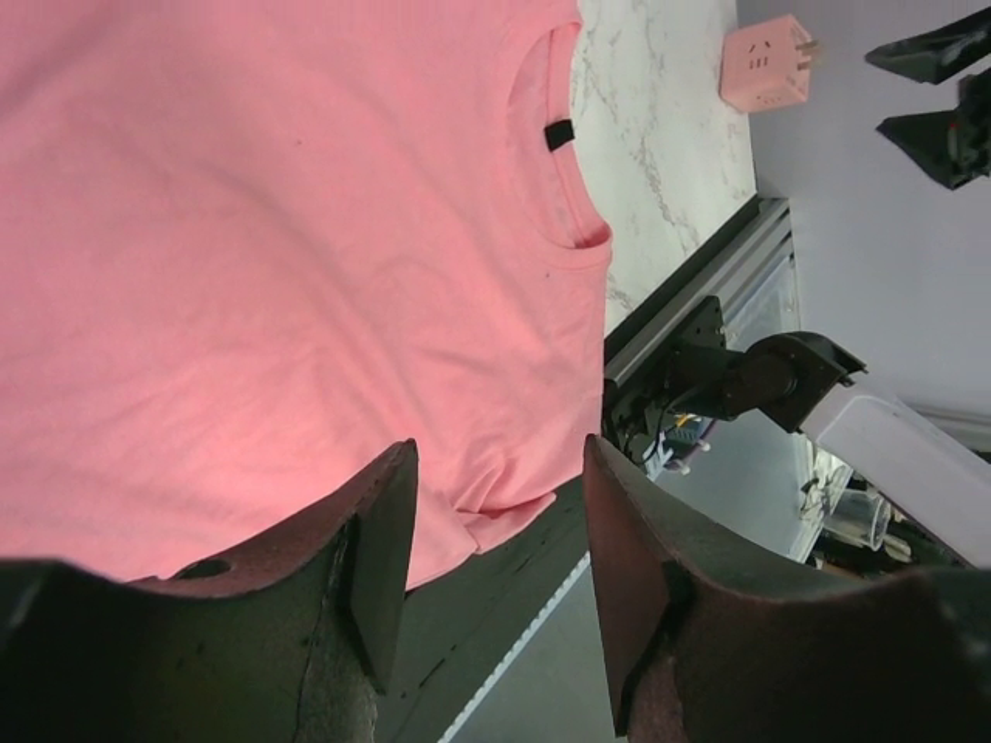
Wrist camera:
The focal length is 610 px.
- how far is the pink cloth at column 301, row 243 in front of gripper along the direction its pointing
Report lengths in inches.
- 6.2 inches.
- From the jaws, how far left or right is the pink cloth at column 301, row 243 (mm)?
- Left by 98 millimeters.
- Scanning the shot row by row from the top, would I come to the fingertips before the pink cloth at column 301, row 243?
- No.
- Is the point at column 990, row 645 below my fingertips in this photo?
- Yes.
